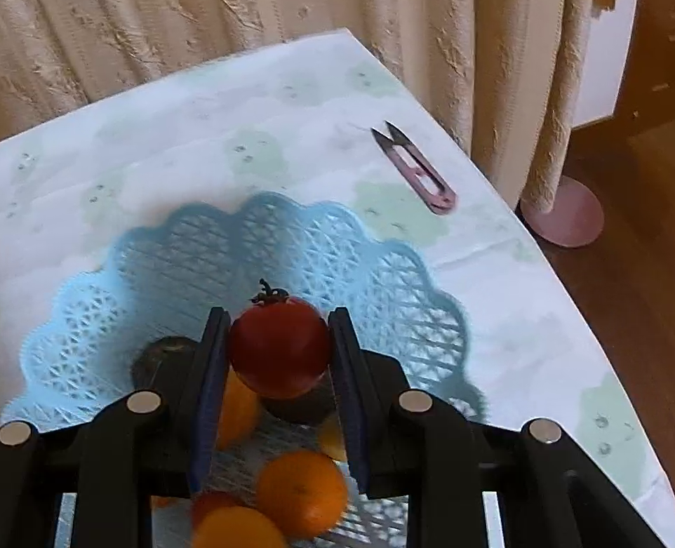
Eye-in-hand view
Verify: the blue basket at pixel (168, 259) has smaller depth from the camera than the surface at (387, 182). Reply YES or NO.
YES

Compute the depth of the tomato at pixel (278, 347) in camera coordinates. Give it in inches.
Looks like 4.5 inches.

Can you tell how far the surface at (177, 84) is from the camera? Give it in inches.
It's roughly 15.3 inches from the lens.

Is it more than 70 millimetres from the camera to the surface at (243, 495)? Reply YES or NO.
YES

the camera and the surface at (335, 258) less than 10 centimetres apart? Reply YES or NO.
NO

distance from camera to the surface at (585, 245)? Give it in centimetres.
The camera is 107.7 centimetres from the surface at (585, 245).

